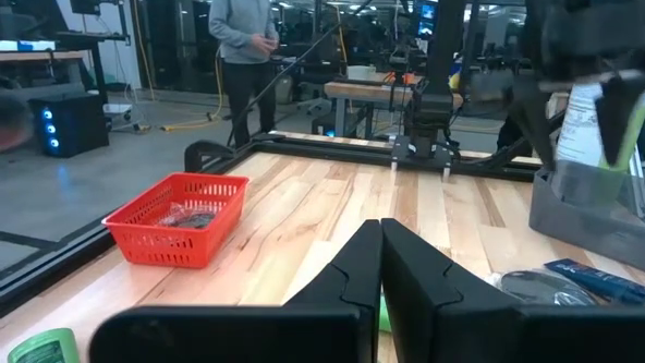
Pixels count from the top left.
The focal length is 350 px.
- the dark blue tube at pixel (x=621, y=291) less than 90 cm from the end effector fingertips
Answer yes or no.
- yes
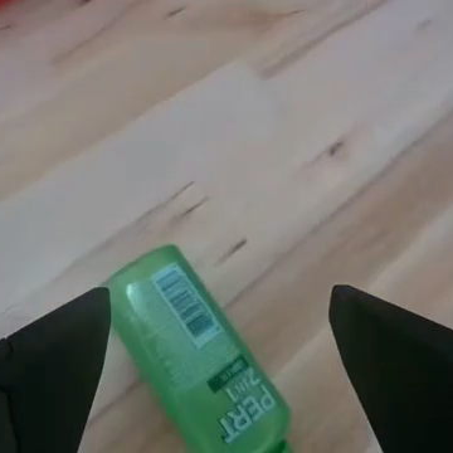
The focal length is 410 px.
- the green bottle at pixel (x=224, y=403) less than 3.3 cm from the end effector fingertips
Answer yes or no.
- no
